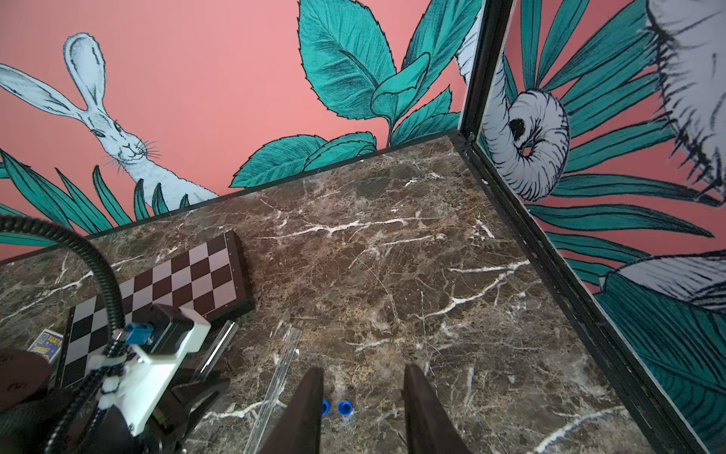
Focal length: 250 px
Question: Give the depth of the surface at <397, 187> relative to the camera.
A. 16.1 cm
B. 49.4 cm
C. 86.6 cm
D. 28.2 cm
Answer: B.

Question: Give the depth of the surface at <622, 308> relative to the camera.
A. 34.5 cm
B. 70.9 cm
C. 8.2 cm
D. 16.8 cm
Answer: A.

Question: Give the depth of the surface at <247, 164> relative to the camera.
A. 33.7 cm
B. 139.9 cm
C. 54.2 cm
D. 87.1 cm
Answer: C.

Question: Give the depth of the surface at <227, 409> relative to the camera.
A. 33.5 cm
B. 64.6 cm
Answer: A.

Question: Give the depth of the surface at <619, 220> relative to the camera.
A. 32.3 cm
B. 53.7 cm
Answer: A.

